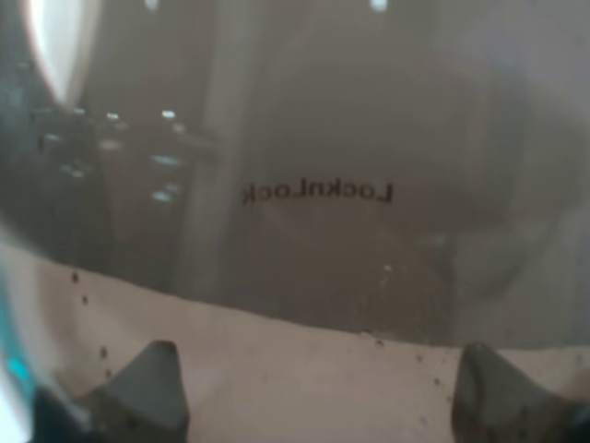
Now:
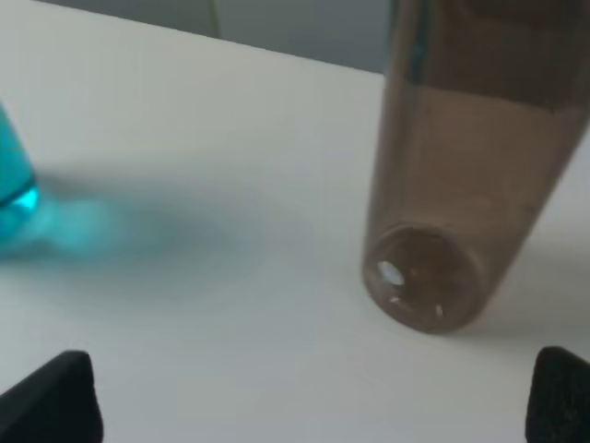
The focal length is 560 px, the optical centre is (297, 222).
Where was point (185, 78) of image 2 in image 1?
out of view
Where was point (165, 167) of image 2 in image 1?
out of view
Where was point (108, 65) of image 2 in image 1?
out of view
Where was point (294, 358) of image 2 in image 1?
out of view
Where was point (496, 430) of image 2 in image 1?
out of view
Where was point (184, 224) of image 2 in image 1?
out of view
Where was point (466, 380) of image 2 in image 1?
out of view
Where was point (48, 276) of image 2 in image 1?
out of view
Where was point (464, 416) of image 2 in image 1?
out of view
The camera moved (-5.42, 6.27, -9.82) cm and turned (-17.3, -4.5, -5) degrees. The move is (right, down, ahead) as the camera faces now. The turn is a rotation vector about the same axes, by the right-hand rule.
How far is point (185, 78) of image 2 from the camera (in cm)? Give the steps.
In image 1: out of view, so can't triangulate
Estimated depth ≈ 38.6 cm
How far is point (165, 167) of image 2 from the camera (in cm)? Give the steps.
In image 1: out of view, so can't triangulate
Estimated depth ≈ 32.9 cm
